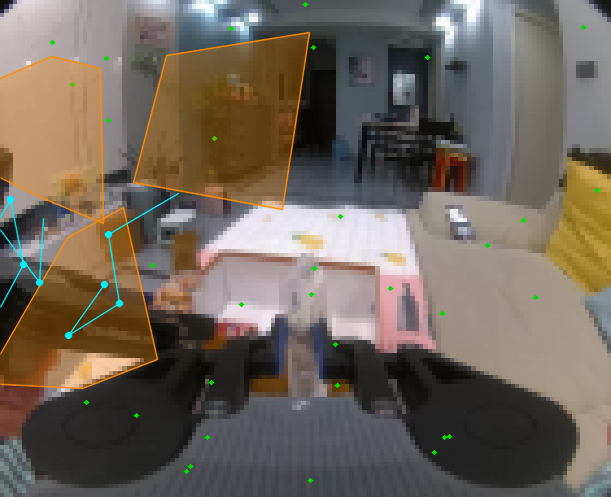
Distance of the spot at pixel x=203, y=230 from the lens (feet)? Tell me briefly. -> The depth is 6.5 feet.
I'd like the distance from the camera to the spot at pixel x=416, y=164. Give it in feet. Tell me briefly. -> Looks like 11.7 feet.
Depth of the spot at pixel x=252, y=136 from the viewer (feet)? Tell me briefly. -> Depth: 11.4 feet.
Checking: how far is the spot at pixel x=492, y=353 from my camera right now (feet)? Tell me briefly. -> The depth is 1.4 feet.
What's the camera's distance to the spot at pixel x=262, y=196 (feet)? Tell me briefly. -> It's 9.2 feet away.
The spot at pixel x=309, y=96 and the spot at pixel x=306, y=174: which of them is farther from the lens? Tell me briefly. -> The spot at pixel x=309, y=96 is further away.
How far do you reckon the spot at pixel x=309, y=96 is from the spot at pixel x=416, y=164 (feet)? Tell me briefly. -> They're about 10.1 feet apart.
